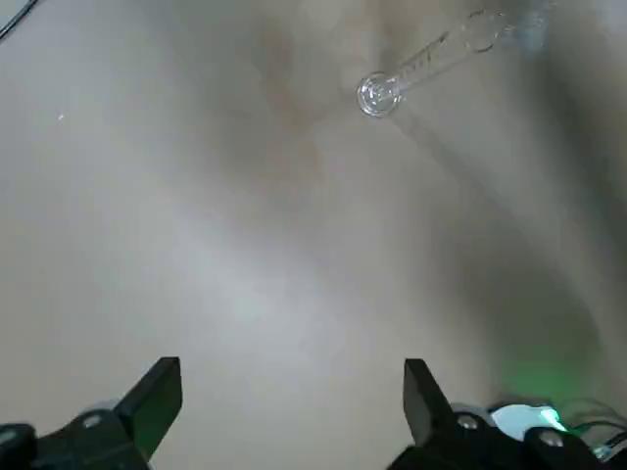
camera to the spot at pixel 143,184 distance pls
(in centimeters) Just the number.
50.2
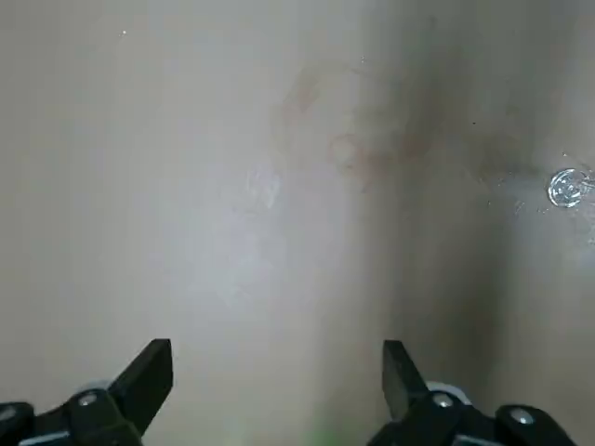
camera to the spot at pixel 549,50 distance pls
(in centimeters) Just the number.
51.5
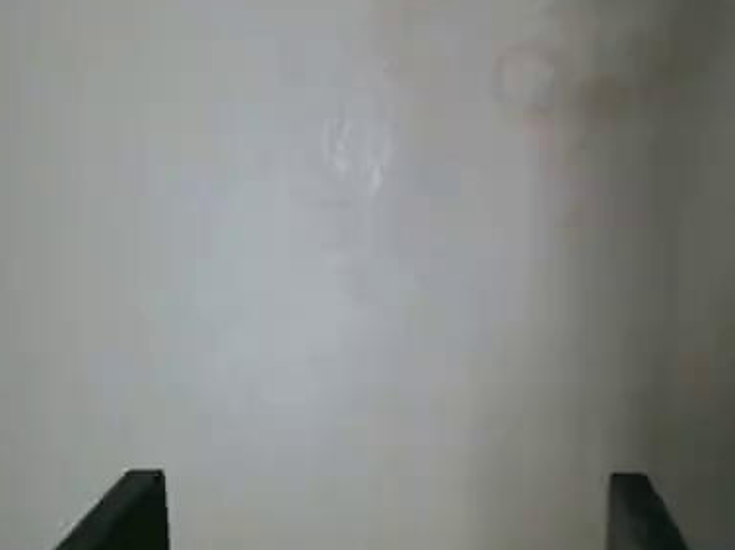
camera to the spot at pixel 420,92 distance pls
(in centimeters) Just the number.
55.8
